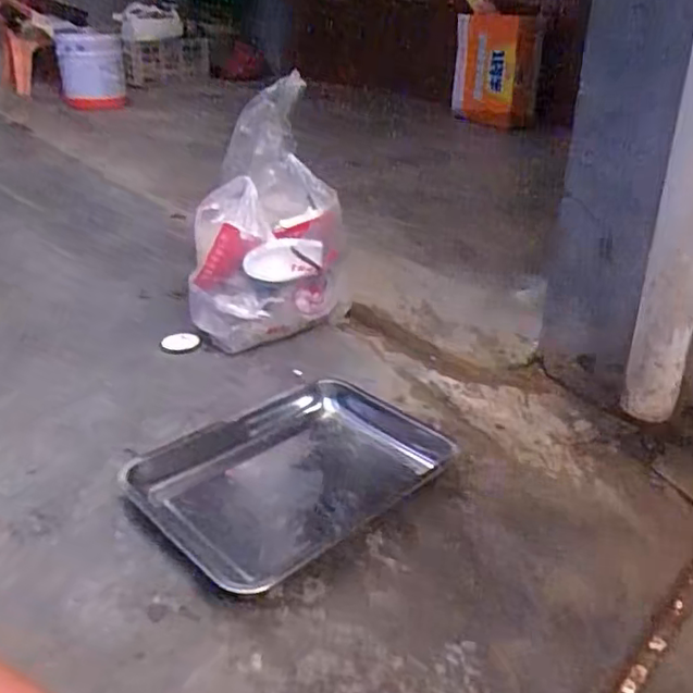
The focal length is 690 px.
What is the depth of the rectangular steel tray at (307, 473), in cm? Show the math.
Edge pixels: (173, 546), (391, 404)
Physical size ≈ 35.1 cm
Size in pixels = √((391 - 173)² + (546 - 404)²) = 260 px
Depth = focal length · physical size / size in pixels = 690 · 35.1 / 260 = 93.2 cm
